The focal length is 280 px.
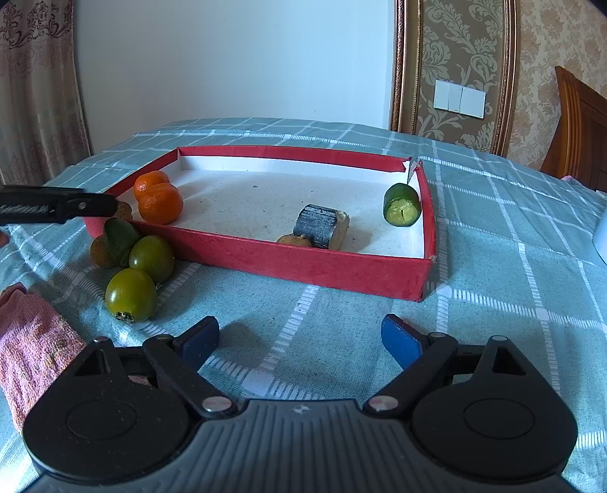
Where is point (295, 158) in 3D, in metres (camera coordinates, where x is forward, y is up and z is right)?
(0.328, 0.113, -0.007)

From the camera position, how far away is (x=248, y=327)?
162mm

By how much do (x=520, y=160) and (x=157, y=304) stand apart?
113.5 centimetres

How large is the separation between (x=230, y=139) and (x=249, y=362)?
18.33 inches

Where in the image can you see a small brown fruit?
(294, 239)

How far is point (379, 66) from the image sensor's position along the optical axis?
2.343 ft

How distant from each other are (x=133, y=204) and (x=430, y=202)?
0.310 metres

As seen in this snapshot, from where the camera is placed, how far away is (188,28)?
2.230 feet

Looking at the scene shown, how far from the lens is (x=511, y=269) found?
0.650 ft

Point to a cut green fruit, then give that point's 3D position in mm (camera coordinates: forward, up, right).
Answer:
(401,204), at (227, 40, 85)

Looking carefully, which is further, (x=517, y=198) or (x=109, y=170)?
(x=109, y=170)

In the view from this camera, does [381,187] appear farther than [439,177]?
No

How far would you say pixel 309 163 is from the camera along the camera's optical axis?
32.6cm

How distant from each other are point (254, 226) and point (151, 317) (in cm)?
11.9

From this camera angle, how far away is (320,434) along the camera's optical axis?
0.047 metres

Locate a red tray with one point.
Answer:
(265, 261)

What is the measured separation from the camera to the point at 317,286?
7.44 inches

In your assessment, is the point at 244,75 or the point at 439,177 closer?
the point at 439,177

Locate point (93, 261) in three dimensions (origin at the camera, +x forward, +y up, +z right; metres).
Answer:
(0.190, -0.007, -0.172)

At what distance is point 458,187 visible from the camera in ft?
1.087

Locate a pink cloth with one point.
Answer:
[34,341]
